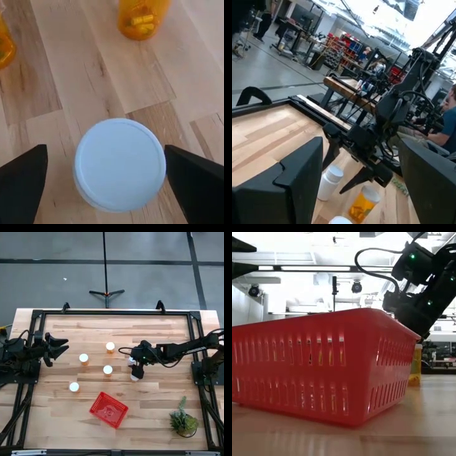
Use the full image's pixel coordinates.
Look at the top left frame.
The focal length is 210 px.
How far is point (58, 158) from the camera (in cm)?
14.9
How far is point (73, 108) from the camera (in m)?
0.162
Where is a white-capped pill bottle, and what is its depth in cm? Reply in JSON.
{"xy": [119, 164], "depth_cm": 7.9}
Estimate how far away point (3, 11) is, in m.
0.192
